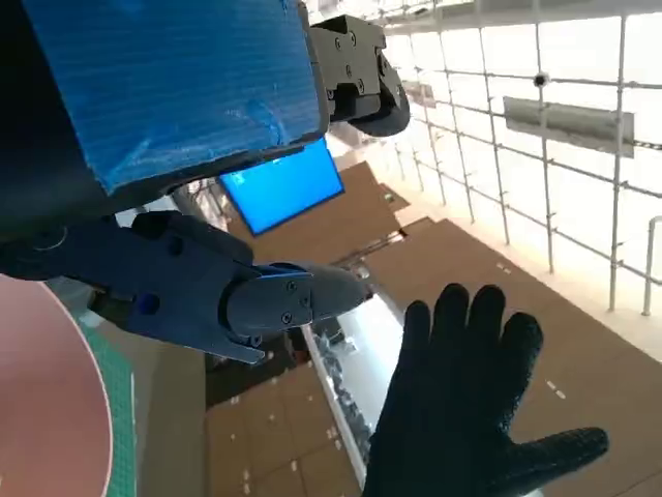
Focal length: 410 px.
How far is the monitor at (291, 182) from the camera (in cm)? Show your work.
Actual size ~ 36.4 cm
Opposite edges: (236, 206), (334, 164)
Size in the image = sqrt((334 - 236)**2 + (206 - 164)**2) = 107 px
Depth = focal length * actual size / size in the image = 410 * 36.4 / 107 = 139.5 cm
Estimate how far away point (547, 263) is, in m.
3.512
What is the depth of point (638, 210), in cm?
272.6
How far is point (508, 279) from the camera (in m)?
3.086
